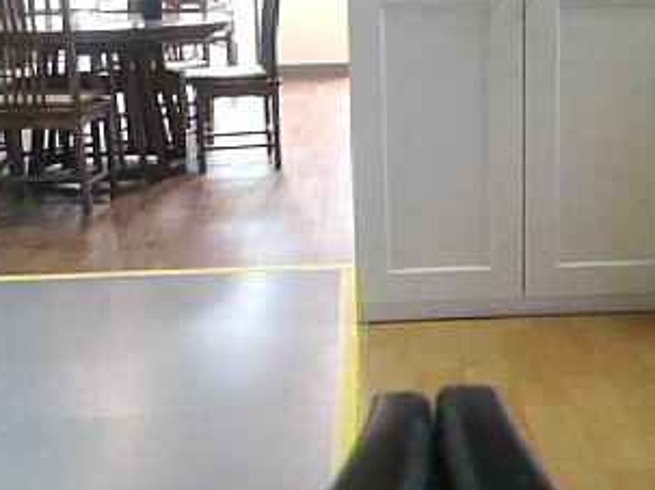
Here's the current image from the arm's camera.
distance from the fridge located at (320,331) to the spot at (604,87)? I can't tell, because I don't see any fridge.
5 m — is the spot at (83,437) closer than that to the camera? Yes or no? Yes
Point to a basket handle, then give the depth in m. I can't spot any basket handle.
